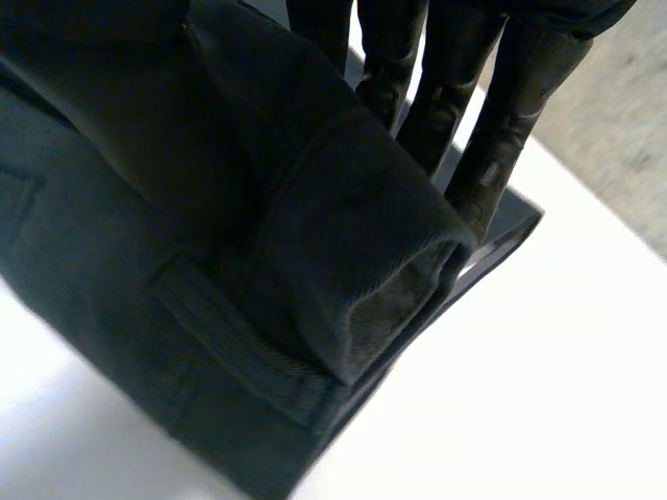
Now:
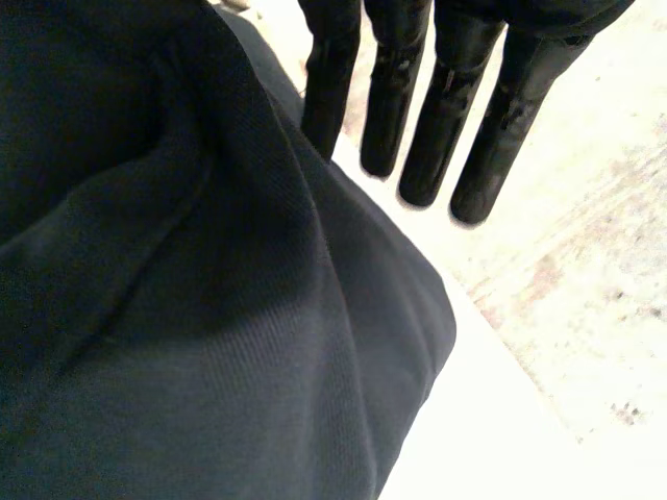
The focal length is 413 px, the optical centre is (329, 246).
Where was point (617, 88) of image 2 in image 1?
out of view
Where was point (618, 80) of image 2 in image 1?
out of view
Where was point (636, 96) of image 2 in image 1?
out of view
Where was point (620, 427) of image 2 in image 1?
[633, 175]
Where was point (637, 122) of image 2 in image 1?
out of view
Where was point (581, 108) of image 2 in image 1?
out of view
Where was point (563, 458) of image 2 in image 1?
[573, 201]
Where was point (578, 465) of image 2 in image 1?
[592, 208]
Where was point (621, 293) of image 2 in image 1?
[633, 56]
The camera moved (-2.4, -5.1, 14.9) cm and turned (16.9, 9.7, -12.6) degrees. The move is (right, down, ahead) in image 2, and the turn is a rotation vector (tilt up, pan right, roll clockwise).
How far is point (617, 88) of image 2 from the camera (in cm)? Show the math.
Same point in image 1: out of view, so can't triangulate
Depth by eye ~ 53.0 cm
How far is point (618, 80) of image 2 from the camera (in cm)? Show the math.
Same point in image 1: out of view, so can't triangulate
Depth by eye ~ 53.1 cm
